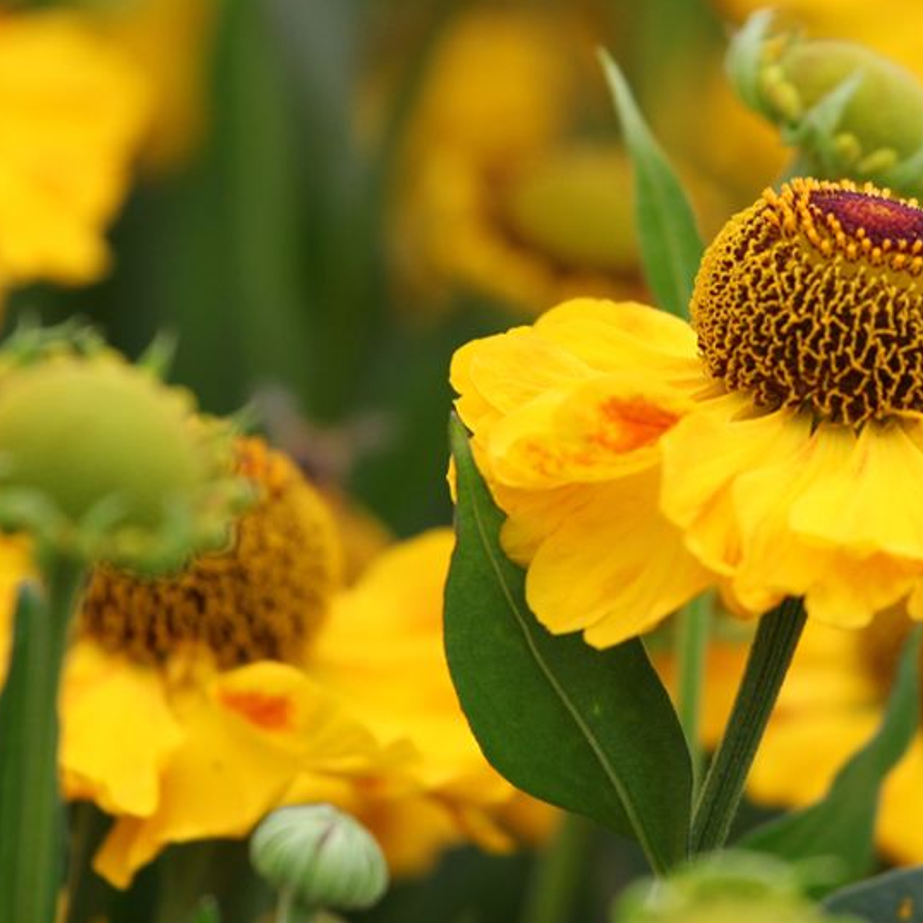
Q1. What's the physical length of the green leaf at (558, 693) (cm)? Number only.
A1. 3.0

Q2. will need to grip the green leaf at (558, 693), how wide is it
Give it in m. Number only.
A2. 0.011

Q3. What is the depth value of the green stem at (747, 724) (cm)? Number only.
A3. 26.3

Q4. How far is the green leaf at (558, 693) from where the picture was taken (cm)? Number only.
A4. 27.1

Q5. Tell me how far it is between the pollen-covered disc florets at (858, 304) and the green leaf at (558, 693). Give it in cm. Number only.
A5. 3.1

